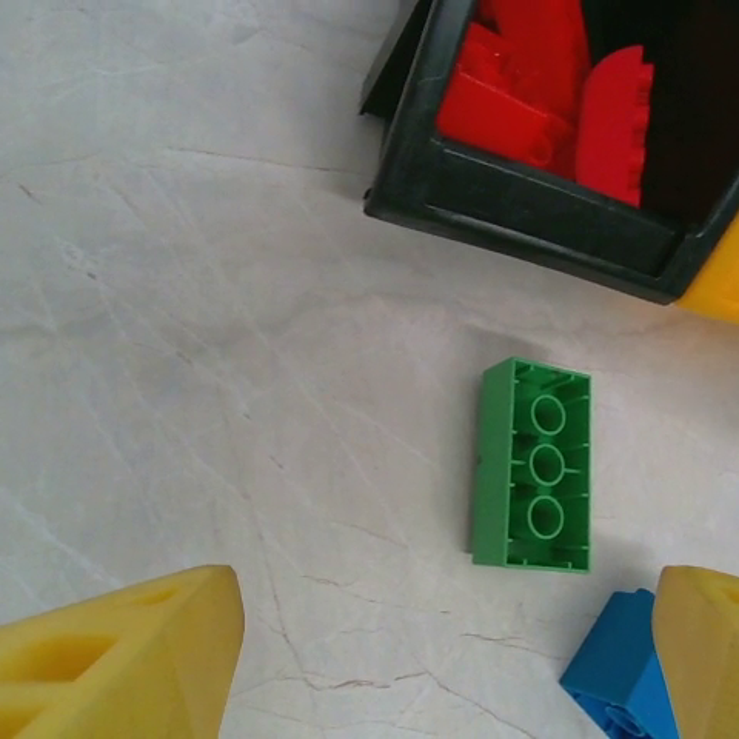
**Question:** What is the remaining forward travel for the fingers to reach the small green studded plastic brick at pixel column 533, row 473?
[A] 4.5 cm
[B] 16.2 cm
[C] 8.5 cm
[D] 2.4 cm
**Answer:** [C] 8.5 cm

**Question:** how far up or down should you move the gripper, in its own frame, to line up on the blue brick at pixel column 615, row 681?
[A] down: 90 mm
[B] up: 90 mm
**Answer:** [A] down: 90 mm

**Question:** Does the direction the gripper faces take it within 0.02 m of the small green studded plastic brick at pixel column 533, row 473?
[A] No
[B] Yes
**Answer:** [A] No

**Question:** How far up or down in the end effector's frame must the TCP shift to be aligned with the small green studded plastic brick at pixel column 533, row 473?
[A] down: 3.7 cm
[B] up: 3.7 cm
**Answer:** [A] down: 3.7 cm

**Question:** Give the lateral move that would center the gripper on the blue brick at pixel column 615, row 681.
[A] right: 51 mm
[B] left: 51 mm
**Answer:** [A] right: 51 mm

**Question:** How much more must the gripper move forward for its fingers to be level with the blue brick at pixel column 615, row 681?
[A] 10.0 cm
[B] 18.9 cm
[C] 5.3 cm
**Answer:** [C] 5.3 cm

